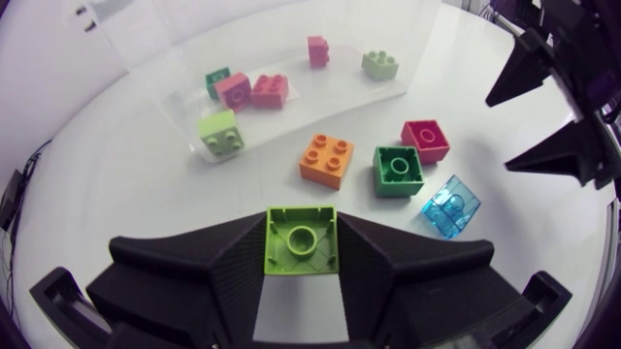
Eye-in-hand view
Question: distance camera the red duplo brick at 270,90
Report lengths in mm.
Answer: 147

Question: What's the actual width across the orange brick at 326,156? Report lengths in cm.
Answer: 3.1

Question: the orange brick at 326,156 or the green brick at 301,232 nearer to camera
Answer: green brick

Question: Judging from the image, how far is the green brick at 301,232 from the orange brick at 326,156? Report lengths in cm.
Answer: 7.5

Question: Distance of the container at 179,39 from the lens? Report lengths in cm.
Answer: 8.9

